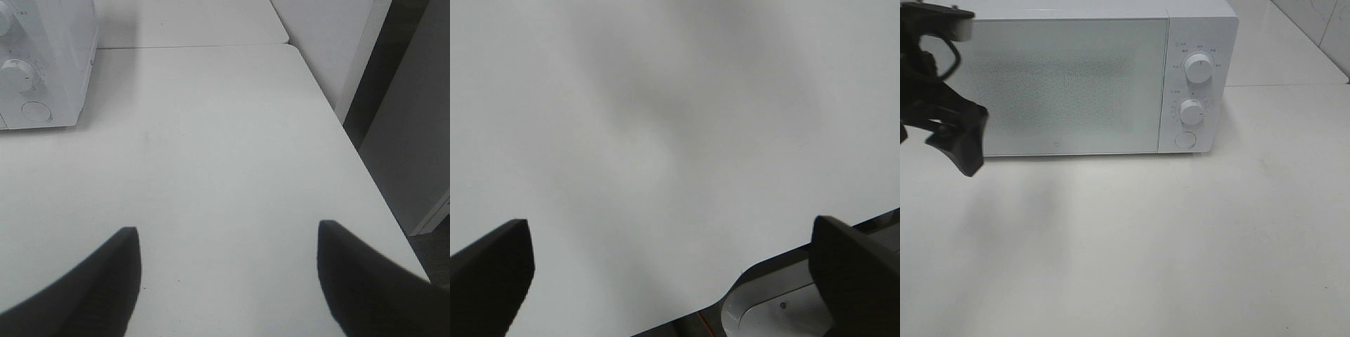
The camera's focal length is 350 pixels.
- What is the depth gap between the gripper fingertips and the microwave @ (49, 63), along the approach direction only in cm? Return JSON.
- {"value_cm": 35.3}
- Where do I need to move, side to side and up and down, to be pointing at the microwave @ (49, 63) in cm? Return JSON. Use signs: + is left and down.
- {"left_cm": 21.1, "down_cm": -2.9}
